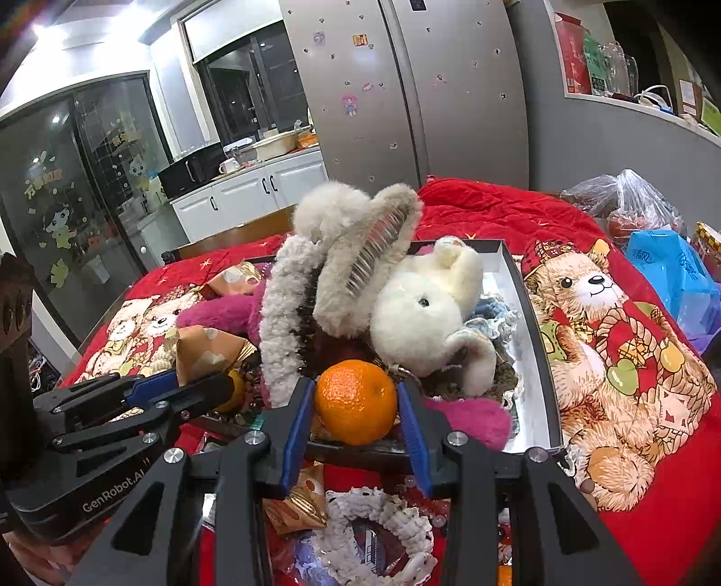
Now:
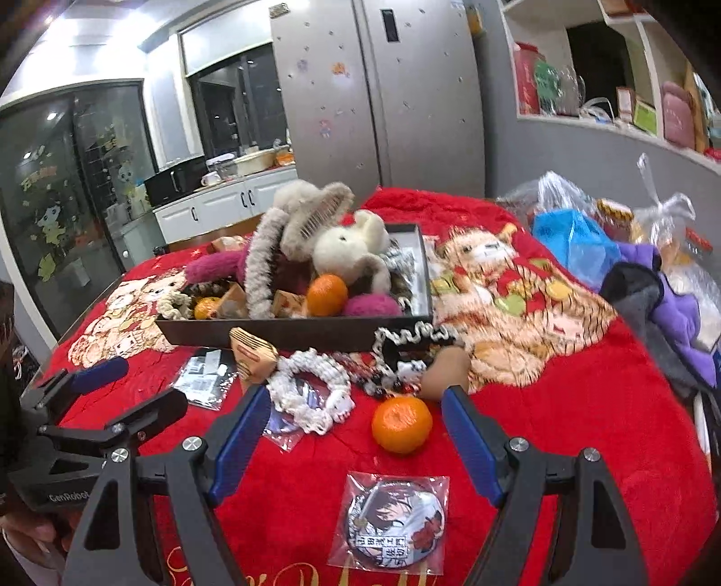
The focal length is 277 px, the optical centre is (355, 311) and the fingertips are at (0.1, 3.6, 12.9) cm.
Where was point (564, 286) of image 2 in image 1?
[676, 350]
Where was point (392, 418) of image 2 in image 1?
out of view
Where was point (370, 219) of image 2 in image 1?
[462, 256]
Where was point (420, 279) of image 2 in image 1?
[524, 350]
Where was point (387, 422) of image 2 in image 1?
out of view
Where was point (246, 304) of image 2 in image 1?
[268, 404]
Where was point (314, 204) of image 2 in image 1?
[364, 227]
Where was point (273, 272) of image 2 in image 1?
[306, 348]
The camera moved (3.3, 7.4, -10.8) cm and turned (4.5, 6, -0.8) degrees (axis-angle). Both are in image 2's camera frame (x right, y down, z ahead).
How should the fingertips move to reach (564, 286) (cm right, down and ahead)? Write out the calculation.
In image 1: (676, 350)
Lens distortion: too large to triangulate
Depth ≈ 23.8 cm
Right of the camera ≈ 22.9 cm
Down from the camera ≈ -2.7 cm
Offset = (right, down, depth) - fingertips = (22.9, -2.7, 23.8) - (0.1, 3.6, 12.9) = (22.8, -6.3, 10.9) cm
If I closed now, would that point be between the fingertips? no
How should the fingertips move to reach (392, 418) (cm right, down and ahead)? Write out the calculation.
In image 1: out of view, so can't triangulate
Depth ≈ 15.7 cm
Right of the camera ≈ 2.2 cm
Down from the camera ≈ 6.4 cm
Offset = (right, down, depth) - fingertips = (2.2, 6.4, 15.7) - (0.1, 3.6, 12.9) = (2.1, 2.8, 2.8) cm
If I closed now, would that point be between the fingertips? no
